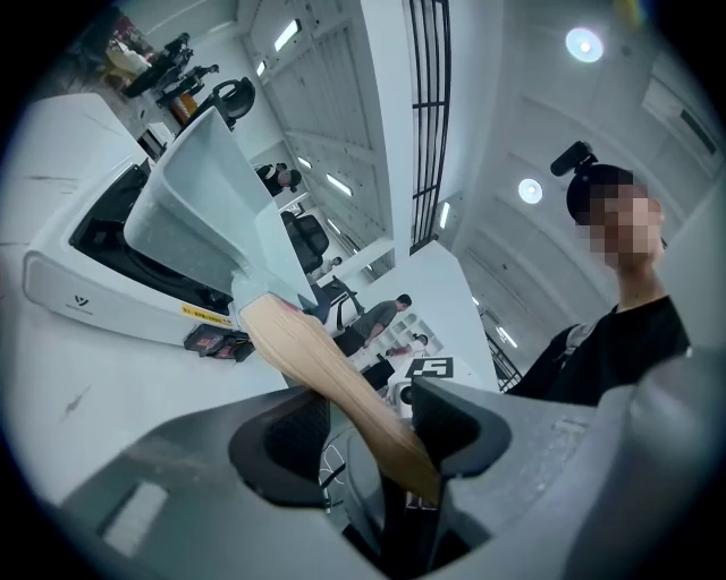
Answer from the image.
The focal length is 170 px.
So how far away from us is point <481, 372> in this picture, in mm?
2577 mm from the camera.
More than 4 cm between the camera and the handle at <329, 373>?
Yes.
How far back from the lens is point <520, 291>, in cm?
Around 377.2 cm.
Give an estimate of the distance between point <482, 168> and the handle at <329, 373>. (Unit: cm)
Roughly 458.1 cm.
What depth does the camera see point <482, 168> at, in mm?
Close to 2769 mm.
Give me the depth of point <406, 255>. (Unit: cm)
About 376.1 cm from the camera.
